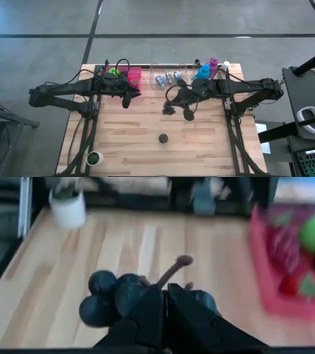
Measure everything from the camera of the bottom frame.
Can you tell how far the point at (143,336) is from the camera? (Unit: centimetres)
6.4 centimetres
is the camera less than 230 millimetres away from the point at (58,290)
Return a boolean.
false
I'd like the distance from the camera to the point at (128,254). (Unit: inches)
21.5 inches
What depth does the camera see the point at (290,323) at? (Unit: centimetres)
45.7 centimetres
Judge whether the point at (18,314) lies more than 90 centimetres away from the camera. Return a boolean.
false
